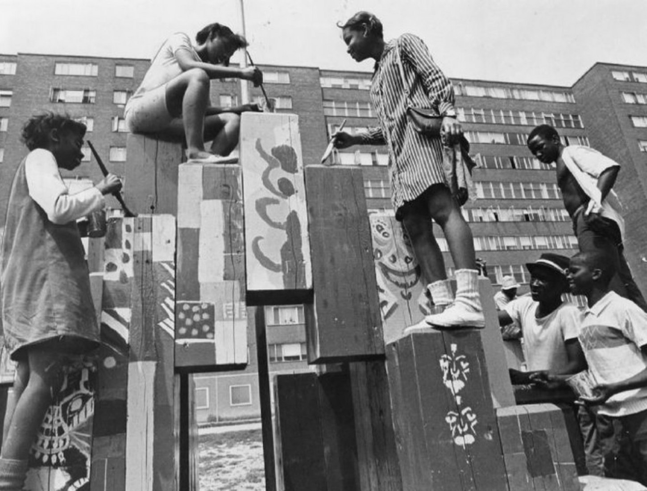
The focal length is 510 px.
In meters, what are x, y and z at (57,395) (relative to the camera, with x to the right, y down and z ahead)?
(-1.30, 0.73, 2.49)

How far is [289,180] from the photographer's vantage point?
305cm

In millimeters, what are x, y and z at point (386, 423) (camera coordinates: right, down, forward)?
(342, 963, 2764)

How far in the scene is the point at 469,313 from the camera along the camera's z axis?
8.43ft

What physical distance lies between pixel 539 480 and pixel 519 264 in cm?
4398

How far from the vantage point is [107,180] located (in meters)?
2.81

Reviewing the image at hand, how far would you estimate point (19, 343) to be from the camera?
2.37 metres

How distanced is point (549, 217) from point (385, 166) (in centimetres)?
1575

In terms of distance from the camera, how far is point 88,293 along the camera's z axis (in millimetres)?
2559

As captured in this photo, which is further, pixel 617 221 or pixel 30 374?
pixel 617 221

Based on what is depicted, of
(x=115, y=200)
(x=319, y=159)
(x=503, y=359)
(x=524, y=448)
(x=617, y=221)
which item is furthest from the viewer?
(x=319, y=159)

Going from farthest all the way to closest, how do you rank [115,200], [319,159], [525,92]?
[525,92] > [319,159] > [115,200]

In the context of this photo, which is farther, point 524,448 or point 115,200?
point 115,200

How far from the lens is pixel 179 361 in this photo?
103 inches

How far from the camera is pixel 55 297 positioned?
2416 millimetres

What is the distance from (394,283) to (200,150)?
4.99 ft

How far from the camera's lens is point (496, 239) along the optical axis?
4388cm

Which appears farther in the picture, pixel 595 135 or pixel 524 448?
pixel 595 135

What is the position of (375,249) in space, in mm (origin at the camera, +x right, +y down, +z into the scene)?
(305, 22, 2996)

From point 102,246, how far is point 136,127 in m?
1.08

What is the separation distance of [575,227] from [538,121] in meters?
51.4

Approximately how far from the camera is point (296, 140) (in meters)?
3.20

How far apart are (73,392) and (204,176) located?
1329mm
